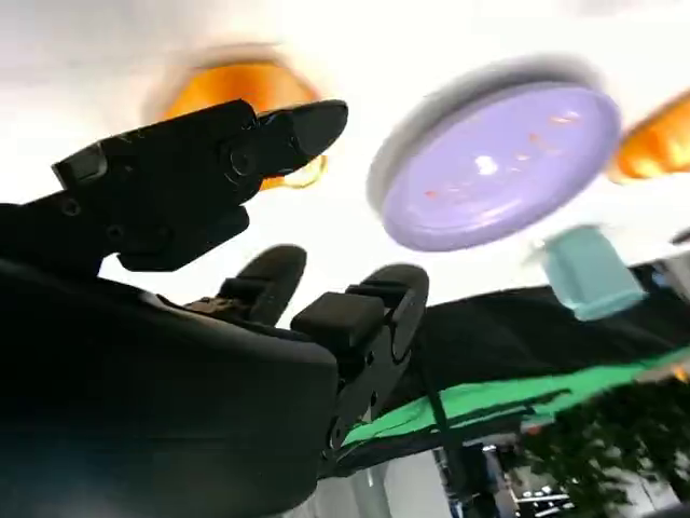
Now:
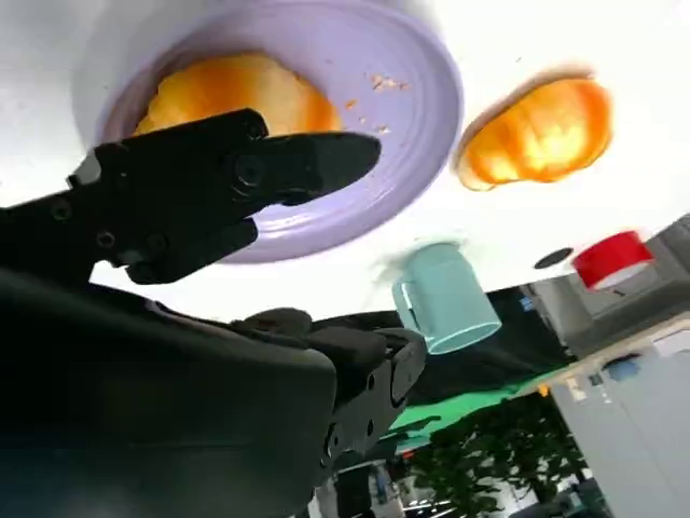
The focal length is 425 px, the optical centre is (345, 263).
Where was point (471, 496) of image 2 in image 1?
[596, 487]
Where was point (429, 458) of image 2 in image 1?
[546, 444]
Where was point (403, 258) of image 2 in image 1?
[550, 241]
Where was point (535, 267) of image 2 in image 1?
[670, 242]
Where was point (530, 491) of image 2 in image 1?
[667, 487]
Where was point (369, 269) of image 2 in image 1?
[518, 252]
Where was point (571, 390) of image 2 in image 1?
out of view
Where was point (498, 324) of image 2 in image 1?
[641, 292]
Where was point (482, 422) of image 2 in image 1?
[605, 410]
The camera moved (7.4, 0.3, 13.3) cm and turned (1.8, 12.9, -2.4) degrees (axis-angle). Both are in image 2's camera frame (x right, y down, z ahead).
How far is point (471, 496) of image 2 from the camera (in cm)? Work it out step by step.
Same point in image 1: (596, 487)
Lens distortion: small
Without the rotation = (596, 487) rotated by (-1.8, -12.9, 2.4) degrees = (475, 490)
Disparity in y = 490 - 496 = -6 px, too small to triangulate
Estimated depth ≈ 385.6 cm
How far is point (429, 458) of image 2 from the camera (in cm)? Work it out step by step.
Same point in image 1: (546, 444)
Lens distortion: small
Without the rotation = (546, 444) rotated by (-1.8, -12.9, 2.4) degrees = (433, 452)
Disparity in y = 452 - 458 = -6 px, too small to triangulate
Estimated depth ≈ 402.9 cm
